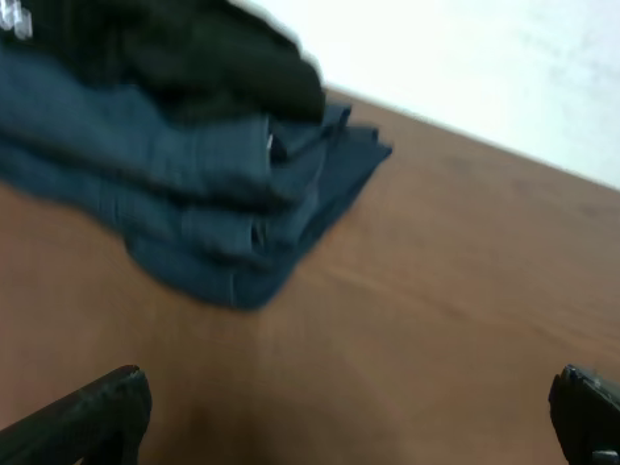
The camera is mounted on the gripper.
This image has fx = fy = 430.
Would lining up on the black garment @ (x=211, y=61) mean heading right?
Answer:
no
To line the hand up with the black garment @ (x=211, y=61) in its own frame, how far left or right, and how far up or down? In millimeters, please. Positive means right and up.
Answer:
(-88, 54)
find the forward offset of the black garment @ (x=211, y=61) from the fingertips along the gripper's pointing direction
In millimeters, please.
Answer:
217
